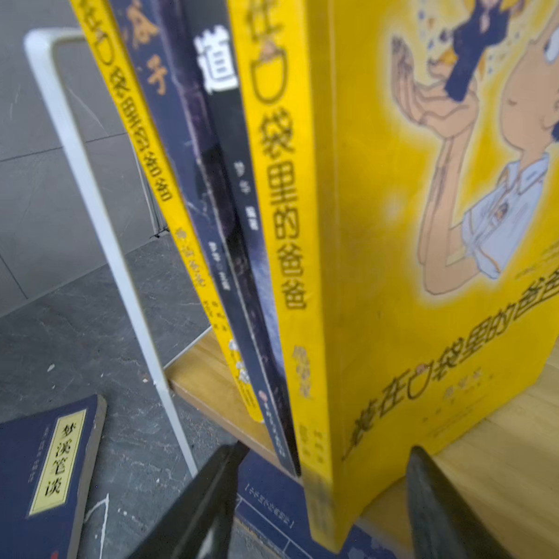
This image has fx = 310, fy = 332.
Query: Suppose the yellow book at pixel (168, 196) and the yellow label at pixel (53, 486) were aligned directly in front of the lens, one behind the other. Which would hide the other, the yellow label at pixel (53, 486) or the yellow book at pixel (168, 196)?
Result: the yellow book
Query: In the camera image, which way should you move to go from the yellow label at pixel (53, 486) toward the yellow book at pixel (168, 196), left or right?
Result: right
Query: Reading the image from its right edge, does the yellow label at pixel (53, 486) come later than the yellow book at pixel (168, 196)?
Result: yes
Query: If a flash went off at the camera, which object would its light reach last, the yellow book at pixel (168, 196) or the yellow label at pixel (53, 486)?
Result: the yellow label
